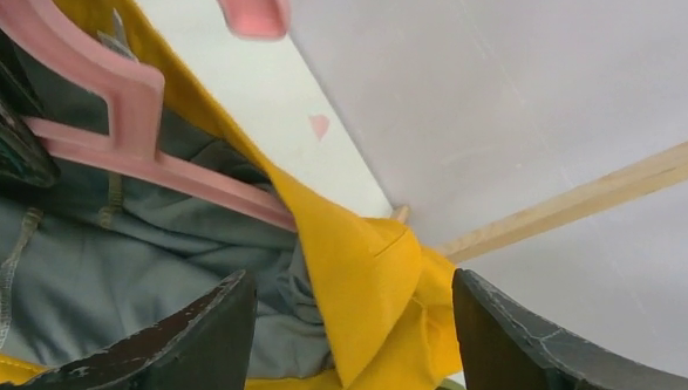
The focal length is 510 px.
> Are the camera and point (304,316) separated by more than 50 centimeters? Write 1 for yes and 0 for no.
0
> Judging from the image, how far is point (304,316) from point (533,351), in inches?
around 6.5 inches
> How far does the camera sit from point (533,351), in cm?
around 8.3 centimeters
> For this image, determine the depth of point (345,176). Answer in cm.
around 66.1 centimeters
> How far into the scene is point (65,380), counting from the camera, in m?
around 0.072 meters
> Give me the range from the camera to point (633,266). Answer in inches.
around 19.2 inches
